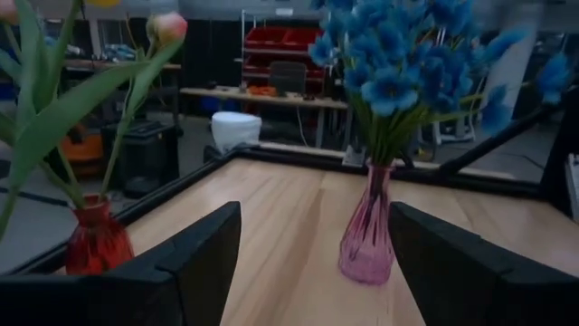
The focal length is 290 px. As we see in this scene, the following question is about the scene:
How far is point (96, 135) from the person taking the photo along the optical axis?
2429 mm

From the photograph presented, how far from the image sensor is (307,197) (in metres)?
0.57

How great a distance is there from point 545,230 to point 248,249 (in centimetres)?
50.4

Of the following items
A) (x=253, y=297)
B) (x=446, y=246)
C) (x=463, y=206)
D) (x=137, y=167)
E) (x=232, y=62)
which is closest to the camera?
(x=446, y=246)

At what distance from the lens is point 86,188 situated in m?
2.39

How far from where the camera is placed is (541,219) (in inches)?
21.14

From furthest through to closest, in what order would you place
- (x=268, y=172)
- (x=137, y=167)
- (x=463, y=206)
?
(x=137, y=167), (x=268, y=172), (x=463, y=206)

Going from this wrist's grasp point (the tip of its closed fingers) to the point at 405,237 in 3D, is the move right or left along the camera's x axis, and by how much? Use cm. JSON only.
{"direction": "right", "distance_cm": 2.6}

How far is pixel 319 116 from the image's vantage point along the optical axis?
3.12 meters

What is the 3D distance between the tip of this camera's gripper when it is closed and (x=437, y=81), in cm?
17.6

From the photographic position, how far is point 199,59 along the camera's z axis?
440.7 cm

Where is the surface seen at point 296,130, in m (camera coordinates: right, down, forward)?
(0.060, -0.424, 3.573)

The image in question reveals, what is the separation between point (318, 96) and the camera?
3.11m

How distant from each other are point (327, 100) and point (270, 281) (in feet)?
8.60

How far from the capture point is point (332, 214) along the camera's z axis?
518mm

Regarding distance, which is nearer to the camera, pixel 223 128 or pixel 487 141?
pixel 487 141

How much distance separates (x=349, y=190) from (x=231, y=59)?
412.5 centimetres

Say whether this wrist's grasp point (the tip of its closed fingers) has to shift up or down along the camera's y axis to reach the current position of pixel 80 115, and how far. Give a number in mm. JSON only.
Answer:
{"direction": "up", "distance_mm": 50}

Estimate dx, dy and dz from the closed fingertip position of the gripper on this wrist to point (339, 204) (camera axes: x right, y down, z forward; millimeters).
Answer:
(81, 54, 445)

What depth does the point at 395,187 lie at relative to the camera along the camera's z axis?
0.64m

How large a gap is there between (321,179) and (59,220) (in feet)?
6.77

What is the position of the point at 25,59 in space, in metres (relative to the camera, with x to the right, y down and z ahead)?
(-0.158, -0.063, 0.173)

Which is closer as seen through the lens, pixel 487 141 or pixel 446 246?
pixel 446 246

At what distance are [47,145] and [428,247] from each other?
21.0 cm

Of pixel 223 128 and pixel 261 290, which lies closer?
pixel 261 290

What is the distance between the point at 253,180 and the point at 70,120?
472 millimetres

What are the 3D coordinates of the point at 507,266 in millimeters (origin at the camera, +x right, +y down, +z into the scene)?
(46, 21, 61)
